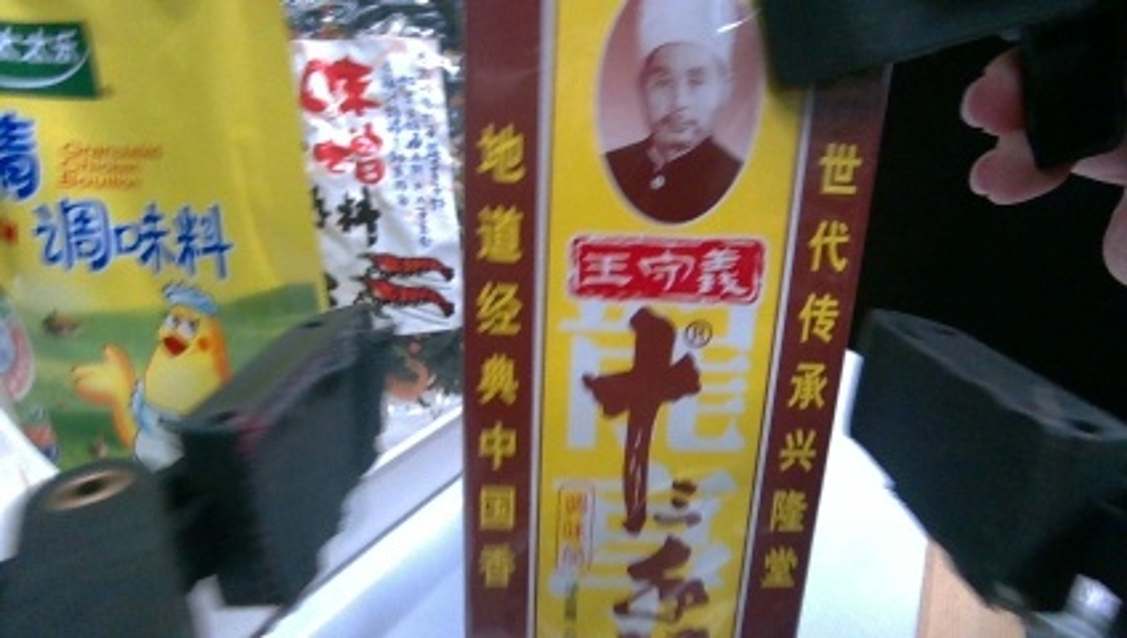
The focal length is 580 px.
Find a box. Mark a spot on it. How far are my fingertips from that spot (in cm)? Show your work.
Where the fingertips would meet: at (612, 358), depth ≈ 11.4 cm
Box: at (660, 288), depth ≈ 8.8 cm
Ahead = object depth − fingertip depth = 8.8 − 11.4 = -2.6 cm
Right of the fingertips ≈ 0.5 cm
Down from the fingertips ≈ -1.2 cm
Straight-line distance = √(ahead² + right² + down²) = √((-2.6)² + 0.5² + (-1.2)²) = 2.9 cm
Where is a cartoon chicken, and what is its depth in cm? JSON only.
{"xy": [150, 402], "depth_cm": 17.3}
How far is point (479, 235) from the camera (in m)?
0.09
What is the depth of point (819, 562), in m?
0.25
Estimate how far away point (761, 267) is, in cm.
8.6
